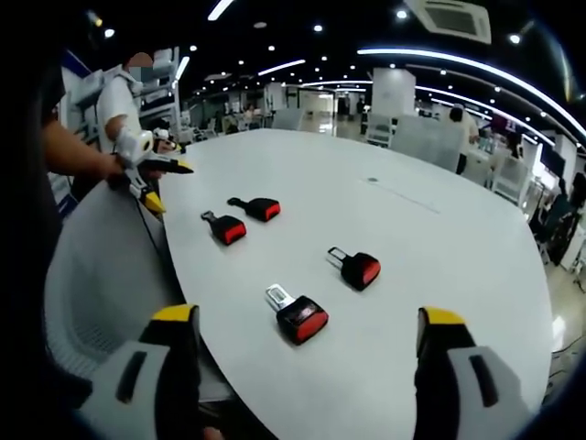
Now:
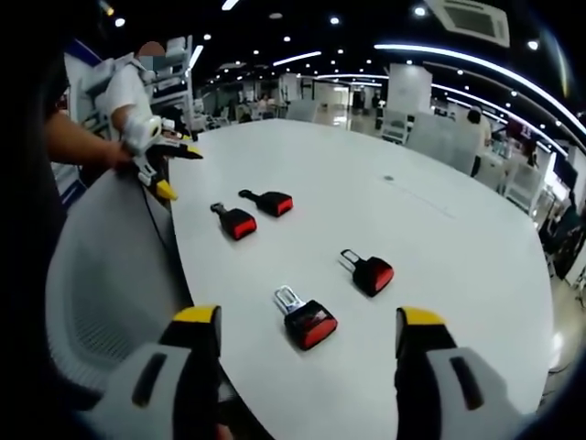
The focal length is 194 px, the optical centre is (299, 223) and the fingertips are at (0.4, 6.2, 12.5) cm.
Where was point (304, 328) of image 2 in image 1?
[296, 323]
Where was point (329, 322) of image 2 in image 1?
[320, 316]
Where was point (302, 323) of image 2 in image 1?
[294, 318]
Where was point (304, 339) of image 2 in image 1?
[296, 334]
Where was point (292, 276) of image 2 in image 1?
[282, 275]
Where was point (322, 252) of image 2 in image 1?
[310, 252]
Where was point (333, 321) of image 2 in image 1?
[324, 314]
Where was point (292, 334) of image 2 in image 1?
[285, 329]
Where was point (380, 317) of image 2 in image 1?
[370, 310]
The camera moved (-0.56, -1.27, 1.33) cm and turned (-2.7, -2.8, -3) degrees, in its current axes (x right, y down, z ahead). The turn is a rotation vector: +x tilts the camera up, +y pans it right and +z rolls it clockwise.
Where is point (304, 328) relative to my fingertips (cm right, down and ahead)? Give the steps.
In image 1: (296, 323)
Lens distortion: too large to triangulate
Depth by eye ≈ 18.9 cm
Right of the camera ≈ 0.6 cm
Down from the camera ≈ 11.4 cm
From the fingertips = (right, down, depth) - fingertips = (0.6, 11.4, 18.9) - (0.4, 6.2, 12.5) = (0.2, 5.2, 6.4) cm
Between the fingers? no
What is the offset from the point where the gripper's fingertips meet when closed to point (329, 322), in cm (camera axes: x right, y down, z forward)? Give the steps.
In image 1: (320, 316)
Lens distortion: too large to triangulate
Depth by eye ≈ 19.8 cm
Right of the camera ≈ 3.4 cm
Down from the camera ≈ 11.1 cm
From the fingertips = (right, down, depth) - fingertips = (3.4, 11.1, 19.8) - (0.4, 6.2, 12.5) = (3.0, 4.9, 7.3) cm
Between the fingers? no
